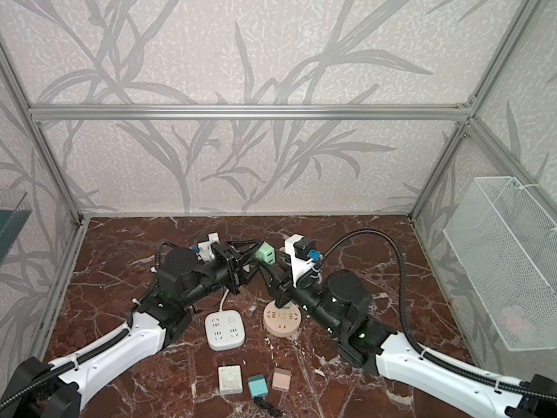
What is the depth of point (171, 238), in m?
1.179
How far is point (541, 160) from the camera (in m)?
0.783
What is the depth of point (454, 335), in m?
0.960
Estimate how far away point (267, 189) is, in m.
1.213
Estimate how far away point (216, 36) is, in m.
0.847
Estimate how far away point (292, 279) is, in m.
0.647
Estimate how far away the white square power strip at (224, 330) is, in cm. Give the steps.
Physical size ≈ 10.0 cm
Edge pixels: (205, 333), (243, 326)
Size in pixels = √((243 − 205)² + (333 − 326)²) = 39 px
Focal length ≈ 350 px
Distance from the camera = focal length × physical size / size in pixels = 350 × 10.0 / 39 = 89.7 cm
